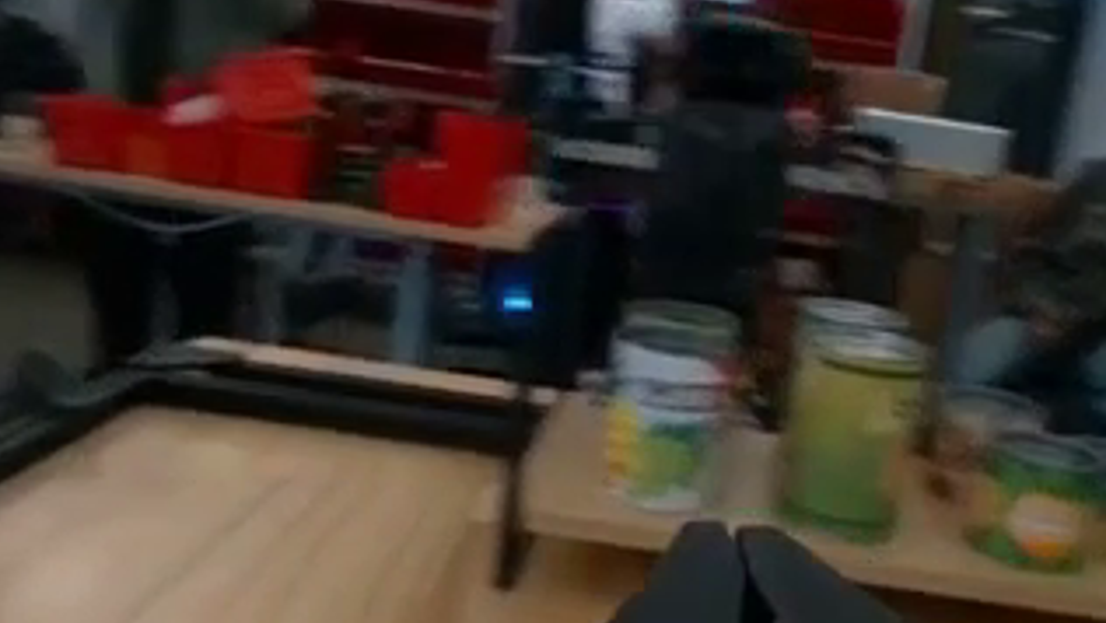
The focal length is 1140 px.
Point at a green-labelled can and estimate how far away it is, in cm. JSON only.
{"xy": [859, 393], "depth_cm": 58.2}
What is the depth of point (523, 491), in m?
0.592
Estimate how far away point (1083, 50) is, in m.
4.745
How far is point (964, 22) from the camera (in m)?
4.739
